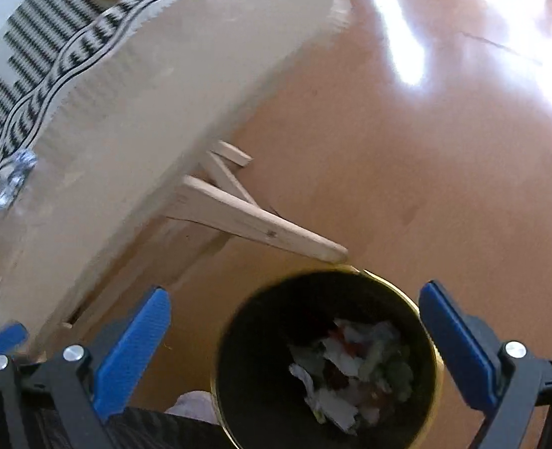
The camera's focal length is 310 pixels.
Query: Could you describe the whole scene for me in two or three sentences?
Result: The view looks down at a shiny reddish-brown floor, with a round, dark-lined bin holding crumpled scraps at the bottom. To the left is a beige surface with light wooden legs and a black-and-white patterned cloth at its far corner. Blue-padded gripper fingers reach in from the lower left and lower right.
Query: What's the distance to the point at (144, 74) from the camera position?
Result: 33.2 cm.
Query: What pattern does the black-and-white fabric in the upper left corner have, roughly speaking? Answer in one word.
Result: Striped
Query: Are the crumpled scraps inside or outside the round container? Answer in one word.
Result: Inside
